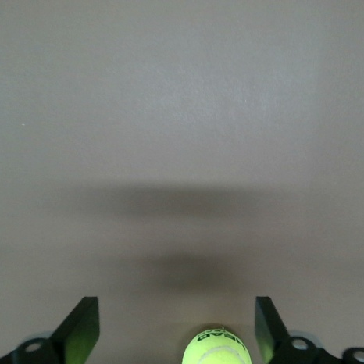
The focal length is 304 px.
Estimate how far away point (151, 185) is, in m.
0.281
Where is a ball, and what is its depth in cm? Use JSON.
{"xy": [216, 351], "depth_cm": 27.2}
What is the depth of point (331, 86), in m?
0.265
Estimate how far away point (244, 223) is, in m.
0.287
